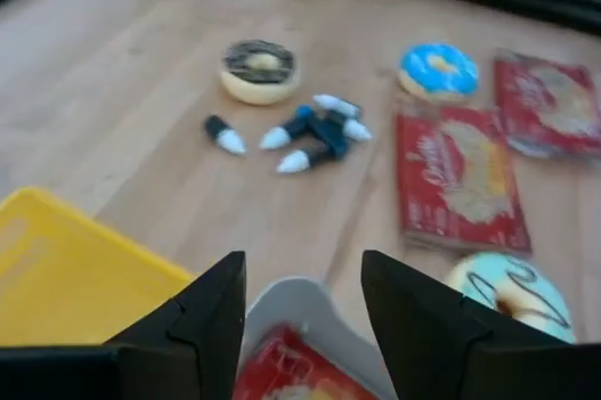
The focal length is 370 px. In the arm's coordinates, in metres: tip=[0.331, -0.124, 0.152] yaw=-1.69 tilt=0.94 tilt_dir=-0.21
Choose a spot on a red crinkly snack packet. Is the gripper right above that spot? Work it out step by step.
Red crinkly snack packet: pixel (462, 215)
Where the gripper would land: (258, 356)
Error right in the image ≈ 0.166 m
Error up in the image ≈ 0.111 m
Image right, in the arm's axes = (cos(yaw), sin(yaw)) = (cos(-1.69), sin(-1.69)) = (-0.119, -0.993)
Image up, in the arm's axes = (-sin(yaw), cos(yaw)) = (0.993, -0.119)
Move = error right × image right + error up × image up = 0.166 × (-0.119, -0.993) + 0.111 × (0.993, -0.119) = (0.090, -0.178) m
Goal = tip + move = (0.331, -0.124) + (0.090, -0.178) = (0.421, -0.302) m
Distance to move = √(0.090² + (-0.178)²) = 0.199 m
Lined up (within 0.02 m)? 0.199 ≥ 0.02, so no
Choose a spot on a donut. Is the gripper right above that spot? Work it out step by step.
Donut: pixel (495, 278)
Where the gripper would land: (258, 356)
Error right in the image ≈ 0.165 m
Error up in the image ≈ 0.052 m
Image right, in the arm's axes = (cos(yaw), sin(yaw)) = (cos(-1.69), sin(-1.69)) = (-0.119, -0.993)
Image up, in the arm's axes = (-sin(yaw), cos(yaw)) = (0.993, -0.119)
Move = error right × image right + error up × image up = 0.165 × (-0.119, -0.993) + 0.052 × (0.993, -0.119) = (0.032, -0.170) m
Goal = tip + move = (0.331, -0.124) + (0.032, -0.170) = (0.363, -0.294) m
Distance to move = √(0.032² + (-0.170)²) = 0.173 m
Lined up (within 0.02 m)? 0.173 ≥ 0.02, so no
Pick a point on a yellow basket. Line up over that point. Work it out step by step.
Yellow basket: pixel (43, 280)
Where the gripper would land: (258, 356)
Error right in the image ≈ -0.152 m
Error up in the image ≈ 0.053 m
Image right, in the arm's axes = (cos(yaw), sin(yaw)) = (cos(-1.69), sin(-1.69)) = (-0.119, -0.993)
Image up, in the arm's axes = (-sin(yaw), cos(yaw)) = (0.993, -0.119)
Move = error right × image right + error up × image up = -0.152 × (-0.119, -0.993) + 0.053 × (0.993, -0.119) = (0.071, 0.145) m
Goal = tip + move = (0.331, -0.124) + (0.071, 0.145) = (0.402, 0.021) m
Distance to move = √(0.071² + 0.145²) = 0.161 m
Lined up already (within 0.02 m)? 0.161 ≥ 0.02, so no
